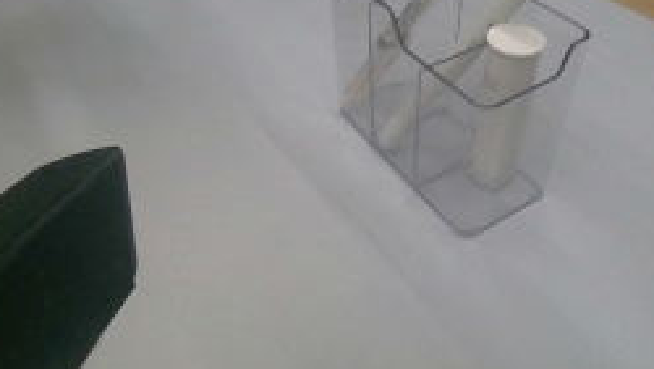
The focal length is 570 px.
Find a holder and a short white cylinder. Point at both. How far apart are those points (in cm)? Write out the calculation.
Holder: pixel (391, 58), depth ≈ 27.7 cm
Short white cylinder: pixel (516, 40), depth ≈ 26.2 cm
Offset across the image ≈ 5.7 cm
Depth offset = 27.7 - 26.2 = 1.5 cm
Total distance = √(offset across the image² + depth offset²) = √(5.7² + 1.5²) = 5.9 cm
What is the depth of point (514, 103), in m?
0.23
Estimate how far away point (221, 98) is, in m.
0.38
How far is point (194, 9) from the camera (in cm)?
46.9
